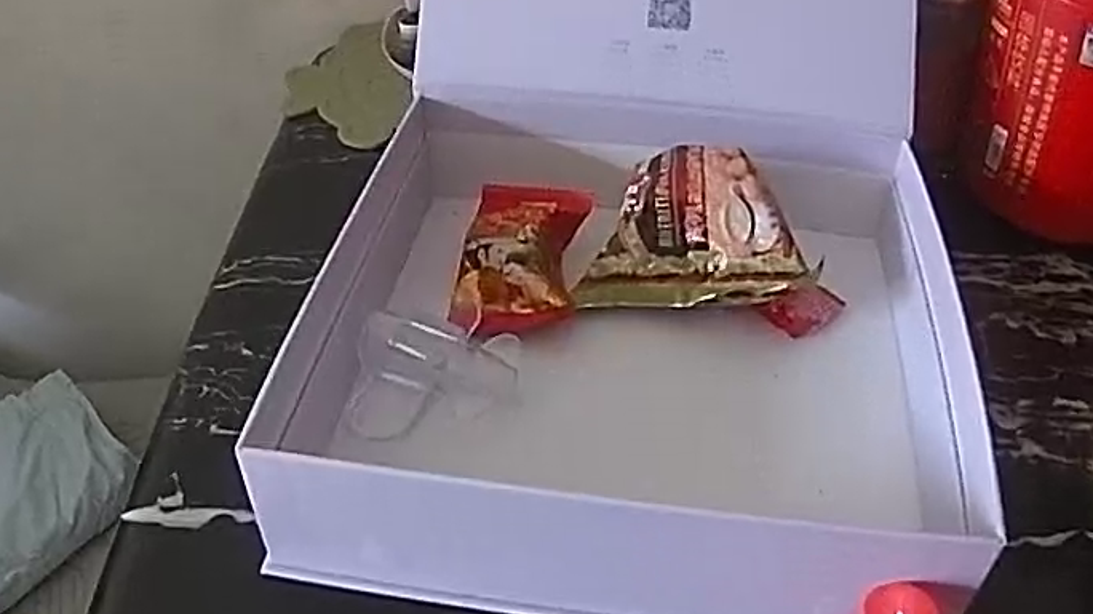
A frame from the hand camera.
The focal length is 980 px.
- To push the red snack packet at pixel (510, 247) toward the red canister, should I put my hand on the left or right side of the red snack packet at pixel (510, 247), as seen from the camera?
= left
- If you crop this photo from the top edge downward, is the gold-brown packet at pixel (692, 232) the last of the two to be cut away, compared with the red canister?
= yes
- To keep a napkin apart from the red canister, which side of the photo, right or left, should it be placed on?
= left
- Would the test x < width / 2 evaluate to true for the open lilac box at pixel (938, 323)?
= no
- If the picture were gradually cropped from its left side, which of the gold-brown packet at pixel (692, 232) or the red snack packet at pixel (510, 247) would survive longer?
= the gold-brown packet
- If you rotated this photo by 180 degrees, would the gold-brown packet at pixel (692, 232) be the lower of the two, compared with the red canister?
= no
